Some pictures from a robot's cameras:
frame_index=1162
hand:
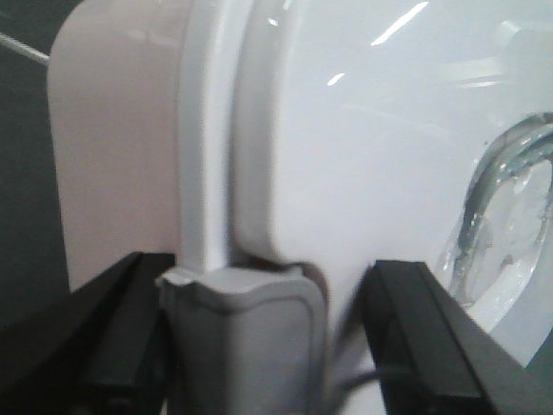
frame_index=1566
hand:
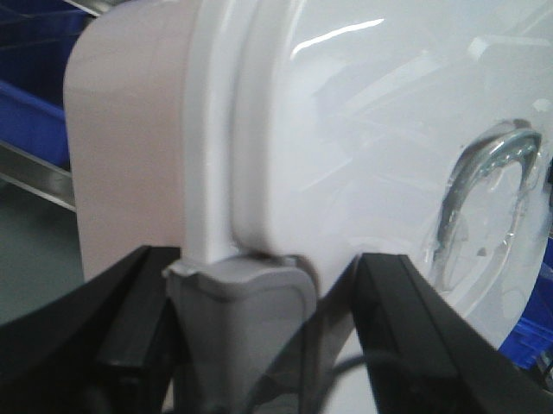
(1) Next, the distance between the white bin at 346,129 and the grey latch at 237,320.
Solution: 0.049 m
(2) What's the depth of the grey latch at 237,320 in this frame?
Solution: 0.085 m
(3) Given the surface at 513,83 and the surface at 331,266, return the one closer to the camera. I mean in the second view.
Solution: the surface at 331,266
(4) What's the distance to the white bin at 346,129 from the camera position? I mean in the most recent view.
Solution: 0.100 m
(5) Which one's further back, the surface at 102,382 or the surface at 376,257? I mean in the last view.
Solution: the surface at 376,257
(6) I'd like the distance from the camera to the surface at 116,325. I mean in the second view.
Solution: 0.081 m
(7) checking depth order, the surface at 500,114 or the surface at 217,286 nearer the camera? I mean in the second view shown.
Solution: the surface at 217,286
